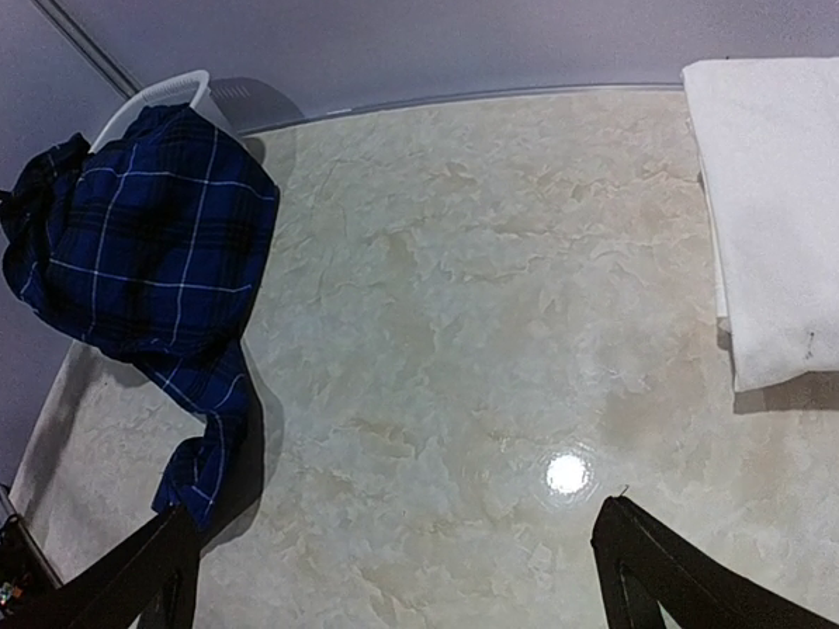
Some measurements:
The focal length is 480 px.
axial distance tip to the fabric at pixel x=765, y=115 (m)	0.195
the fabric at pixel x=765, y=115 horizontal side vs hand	right
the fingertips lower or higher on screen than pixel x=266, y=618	higher
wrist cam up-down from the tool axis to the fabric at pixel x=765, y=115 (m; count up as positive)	0.093
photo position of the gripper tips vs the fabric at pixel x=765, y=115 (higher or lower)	lower
